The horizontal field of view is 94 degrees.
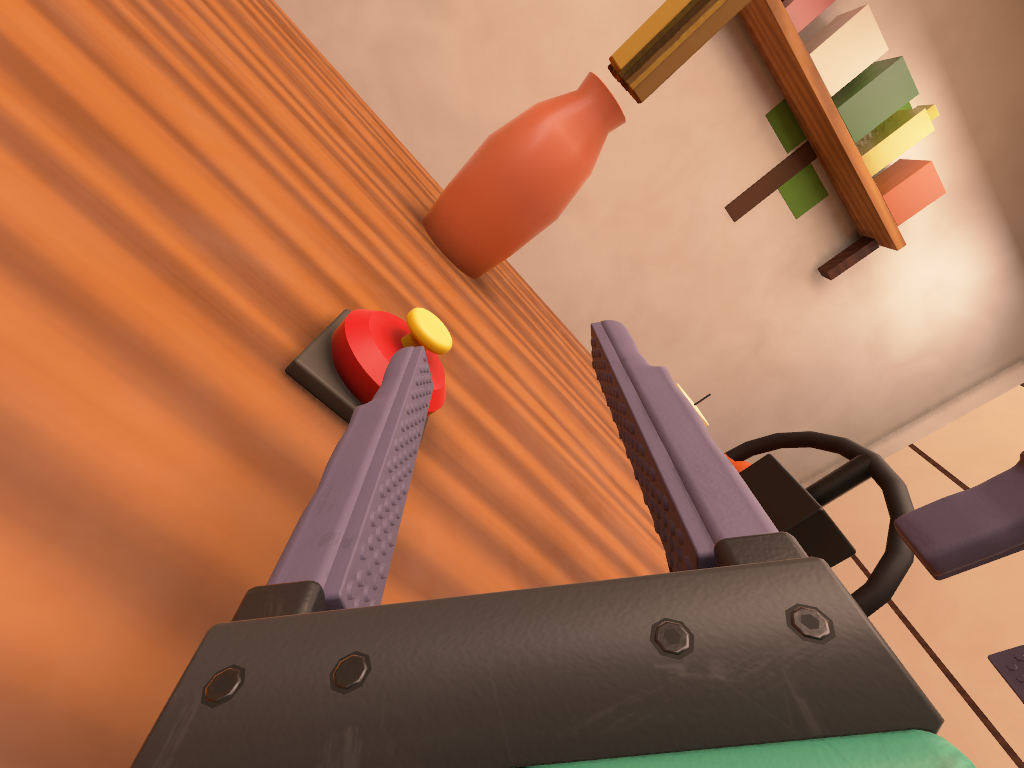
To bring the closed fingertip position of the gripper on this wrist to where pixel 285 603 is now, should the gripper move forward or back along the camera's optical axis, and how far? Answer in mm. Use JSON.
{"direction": "back", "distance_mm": 94}

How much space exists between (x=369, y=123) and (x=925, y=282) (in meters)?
2.794

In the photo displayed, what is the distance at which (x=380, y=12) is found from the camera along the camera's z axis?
6.144 ft

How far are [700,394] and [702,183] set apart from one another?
109.9 cm

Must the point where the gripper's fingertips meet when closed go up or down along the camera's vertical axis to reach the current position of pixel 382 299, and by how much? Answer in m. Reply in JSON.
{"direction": "up", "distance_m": 0.051}

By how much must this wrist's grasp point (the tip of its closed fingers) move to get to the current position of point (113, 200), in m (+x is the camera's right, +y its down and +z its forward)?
(-0.167, -0.067, 0.033)

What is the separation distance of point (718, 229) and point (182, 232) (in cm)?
239.7

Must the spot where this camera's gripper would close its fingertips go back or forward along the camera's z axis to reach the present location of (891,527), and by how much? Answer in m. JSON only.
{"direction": "forward", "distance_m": 0.048}

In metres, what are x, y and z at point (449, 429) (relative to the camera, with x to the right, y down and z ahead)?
(-0.040, 0.029, 0.303)

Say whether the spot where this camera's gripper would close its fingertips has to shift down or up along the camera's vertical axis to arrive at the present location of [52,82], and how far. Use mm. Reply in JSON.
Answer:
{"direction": "up", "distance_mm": 127}

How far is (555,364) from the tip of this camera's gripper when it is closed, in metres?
0.475

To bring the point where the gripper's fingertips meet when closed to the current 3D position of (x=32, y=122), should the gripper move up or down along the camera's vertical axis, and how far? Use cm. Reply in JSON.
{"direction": "up", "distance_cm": 9.6}

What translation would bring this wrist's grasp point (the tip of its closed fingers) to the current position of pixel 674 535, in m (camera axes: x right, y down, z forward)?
(0.031, 0.038, -0.081)

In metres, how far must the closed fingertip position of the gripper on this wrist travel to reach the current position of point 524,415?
0.261

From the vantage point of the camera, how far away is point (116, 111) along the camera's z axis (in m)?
0.239

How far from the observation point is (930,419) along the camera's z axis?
2.636m

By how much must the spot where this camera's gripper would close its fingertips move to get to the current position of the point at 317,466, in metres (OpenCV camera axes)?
(-0.080, 0.044, 0.029)

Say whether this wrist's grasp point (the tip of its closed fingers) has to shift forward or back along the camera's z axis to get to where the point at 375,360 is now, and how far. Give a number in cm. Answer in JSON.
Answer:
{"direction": "forward", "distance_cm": 5.6}

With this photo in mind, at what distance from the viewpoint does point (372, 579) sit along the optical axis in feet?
0.301

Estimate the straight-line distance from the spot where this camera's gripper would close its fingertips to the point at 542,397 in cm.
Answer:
33.6
